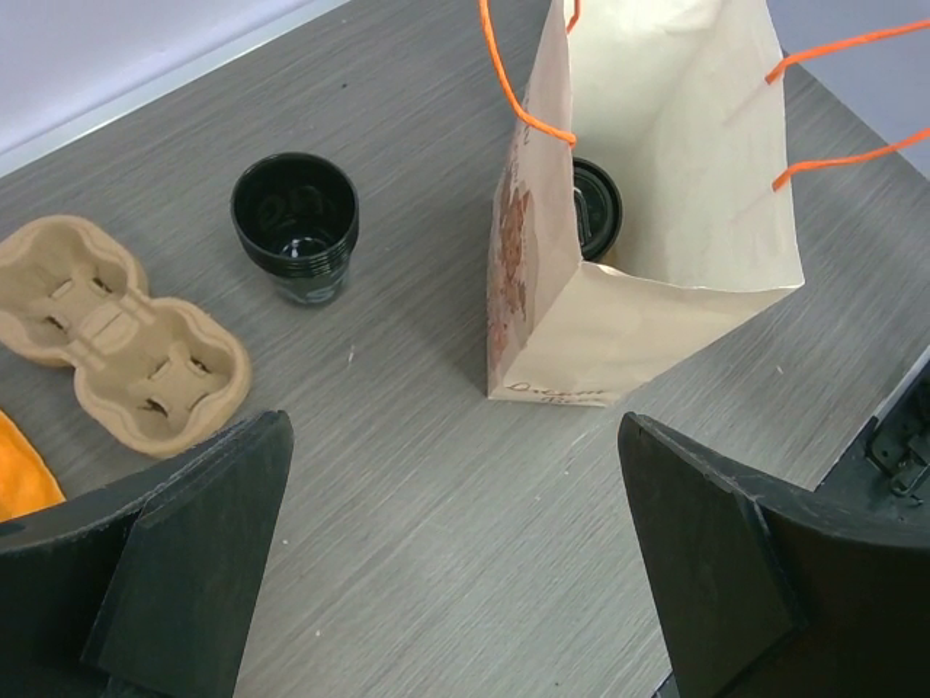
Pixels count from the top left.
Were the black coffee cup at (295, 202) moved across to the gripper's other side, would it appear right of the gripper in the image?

Yes

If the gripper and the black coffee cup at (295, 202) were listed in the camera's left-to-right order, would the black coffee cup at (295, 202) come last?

No

